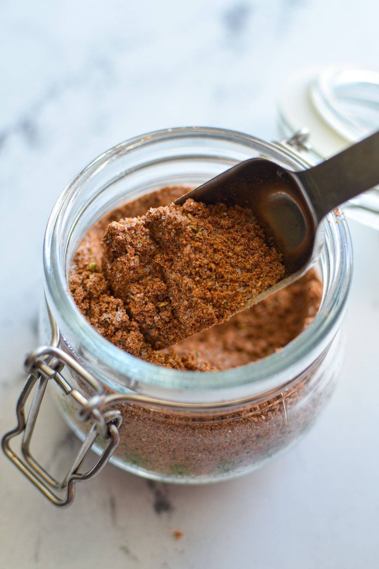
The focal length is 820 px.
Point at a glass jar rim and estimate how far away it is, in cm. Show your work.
Pixel: (169, 375)
Opposite edges: (44, 247), (337, 320)
Span in pixels = sqrt((337 - 44)^2 + (320 - 247)^2) = 302 px
Actual span: about 9.0 cm
Distance from the camera = focal length * actual span / span in pixels = 820 * 9.0 / 302 = 24.4 cm
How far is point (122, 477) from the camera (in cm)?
29.7
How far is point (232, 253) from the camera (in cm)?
26.4
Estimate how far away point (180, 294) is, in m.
0.260
